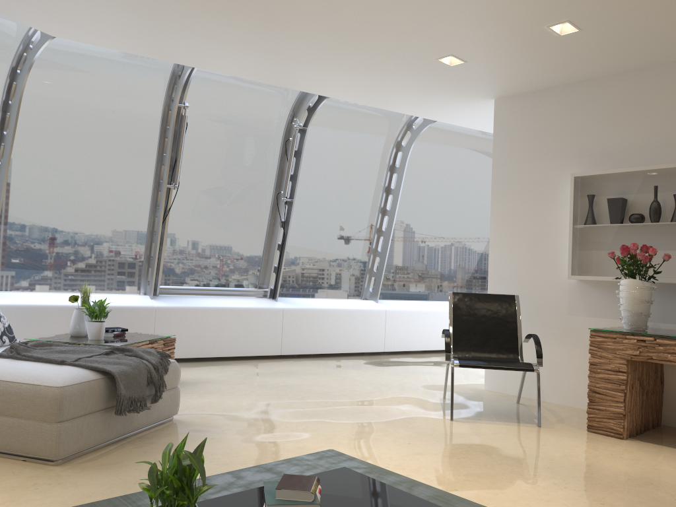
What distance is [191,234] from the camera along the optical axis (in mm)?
6941

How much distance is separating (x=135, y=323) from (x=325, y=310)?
234 cm

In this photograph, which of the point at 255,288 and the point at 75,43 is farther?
the point at 255,288

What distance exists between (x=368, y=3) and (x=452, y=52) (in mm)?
1065

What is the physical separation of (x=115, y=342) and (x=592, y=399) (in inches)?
147

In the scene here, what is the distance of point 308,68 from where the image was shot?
525 cm

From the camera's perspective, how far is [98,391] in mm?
3301

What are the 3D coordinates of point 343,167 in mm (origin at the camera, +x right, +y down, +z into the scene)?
(73, -1128, 7667)

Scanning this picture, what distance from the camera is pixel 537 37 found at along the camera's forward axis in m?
4.39

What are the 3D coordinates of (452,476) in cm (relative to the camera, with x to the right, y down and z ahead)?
(62, 120, 315)

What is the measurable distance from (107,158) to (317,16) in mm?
3186

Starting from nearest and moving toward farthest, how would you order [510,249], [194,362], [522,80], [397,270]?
[522,80] < [510,249] < [194,362] < [397,270]

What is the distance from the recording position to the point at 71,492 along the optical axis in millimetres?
2699

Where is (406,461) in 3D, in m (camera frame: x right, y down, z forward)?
(0.39, 1.20, 3.38)

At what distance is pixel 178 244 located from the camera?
6.90 meters

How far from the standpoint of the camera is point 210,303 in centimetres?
684

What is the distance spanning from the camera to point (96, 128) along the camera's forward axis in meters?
6.14

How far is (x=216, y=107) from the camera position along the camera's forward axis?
21.7ft

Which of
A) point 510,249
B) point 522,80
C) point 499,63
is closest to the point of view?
point 499,63

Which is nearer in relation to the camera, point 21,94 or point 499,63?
point 499,63

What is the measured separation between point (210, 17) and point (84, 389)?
2.74 meters

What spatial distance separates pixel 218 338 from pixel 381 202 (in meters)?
2.92
